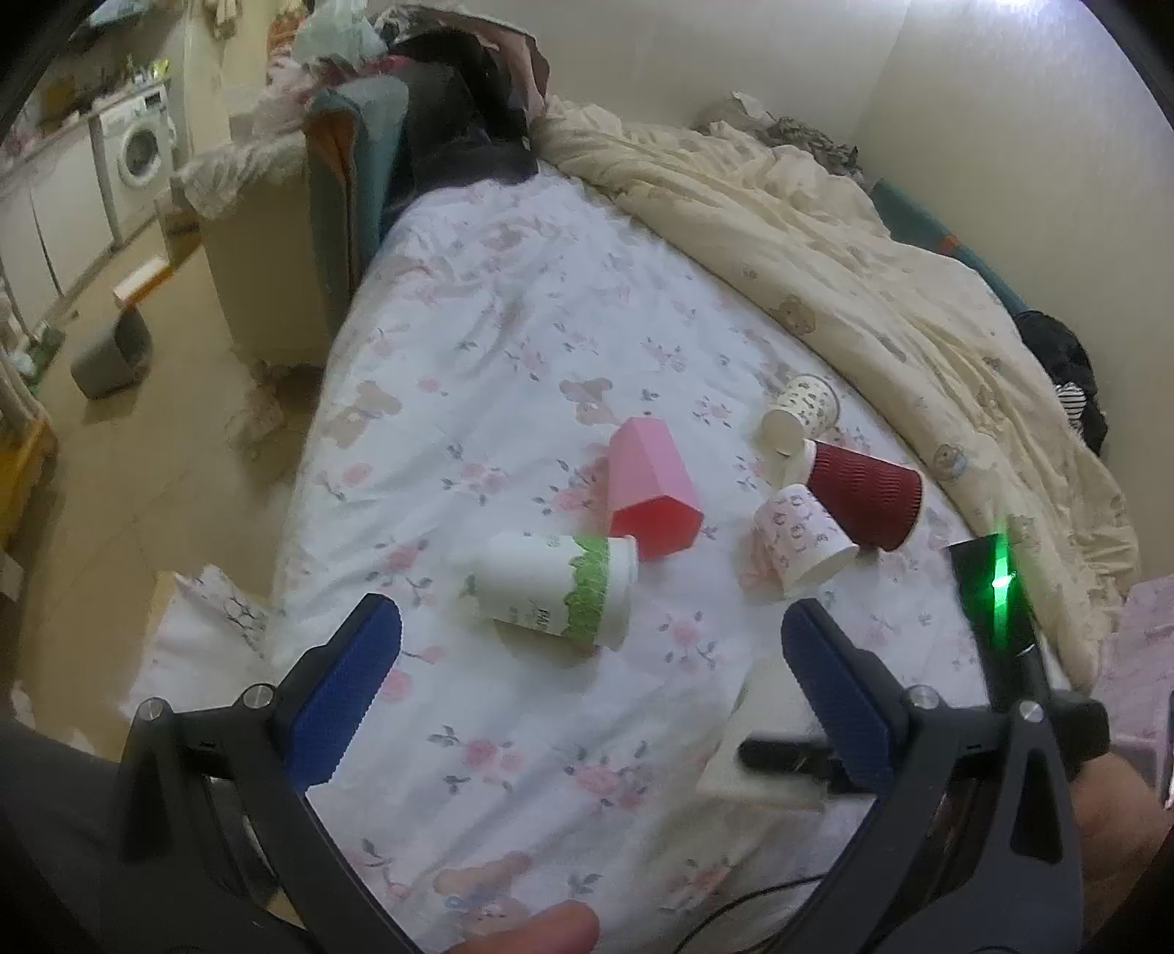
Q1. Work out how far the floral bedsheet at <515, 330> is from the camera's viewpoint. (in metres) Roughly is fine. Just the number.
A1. 0.43

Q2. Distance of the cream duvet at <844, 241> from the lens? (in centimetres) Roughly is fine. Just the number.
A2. 76

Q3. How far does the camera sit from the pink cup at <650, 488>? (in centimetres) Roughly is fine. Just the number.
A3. 29

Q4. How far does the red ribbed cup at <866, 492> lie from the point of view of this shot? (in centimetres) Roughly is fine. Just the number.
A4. 35

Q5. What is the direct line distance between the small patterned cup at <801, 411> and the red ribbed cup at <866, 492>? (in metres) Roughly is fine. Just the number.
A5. 0.10

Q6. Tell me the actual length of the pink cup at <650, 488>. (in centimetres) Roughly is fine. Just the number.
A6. 10

